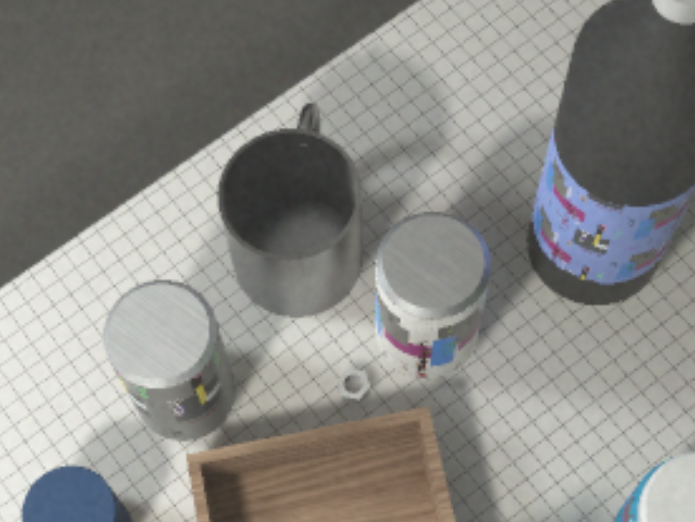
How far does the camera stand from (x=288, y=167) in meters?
0.930

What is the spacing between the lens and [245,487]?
0.899m

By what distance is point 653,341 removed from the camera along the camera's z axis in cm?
93.5

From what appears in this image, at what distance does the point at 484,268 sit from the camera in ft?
2.707

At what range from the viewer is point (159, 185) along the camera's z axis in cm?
98.4

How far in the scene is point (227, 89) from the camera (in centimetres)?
208.3

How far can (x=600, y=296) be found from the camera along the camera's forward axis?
92.9 cm

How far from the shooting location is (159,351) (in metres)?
0.809

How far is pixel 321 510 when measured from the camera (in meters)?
0.893
